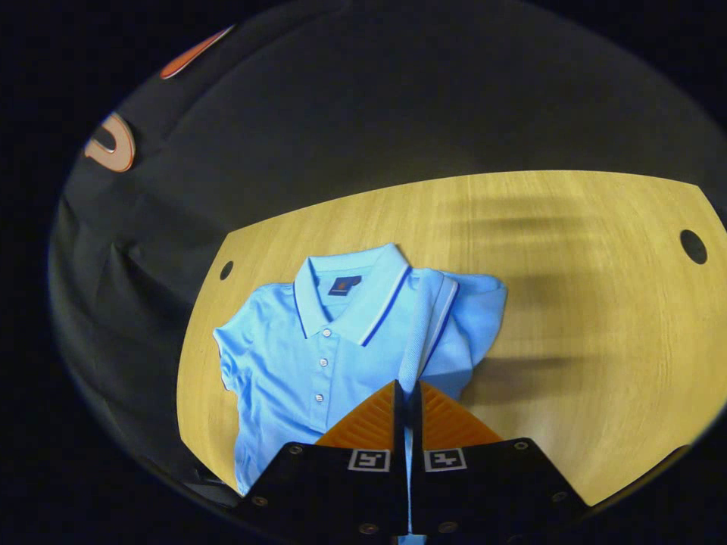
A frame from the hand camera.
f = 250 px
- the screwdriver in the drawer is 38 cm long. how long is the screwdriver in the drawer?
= 38 cm
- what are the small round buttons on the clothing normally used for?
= they're used to fasten the front opening closed.
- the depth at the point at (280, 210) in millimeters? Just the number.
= 468
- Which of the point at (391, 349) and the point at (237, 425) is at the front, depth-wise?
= point at (391, 349)
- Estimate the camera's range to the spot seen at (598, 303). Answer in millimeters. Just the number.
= 134
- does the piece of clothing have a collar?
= yes, it has a collar.
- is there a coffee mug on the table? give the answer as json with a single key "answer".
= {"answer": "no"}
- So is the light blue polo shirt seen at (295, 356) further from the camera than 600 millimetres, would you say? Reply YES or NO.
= NO
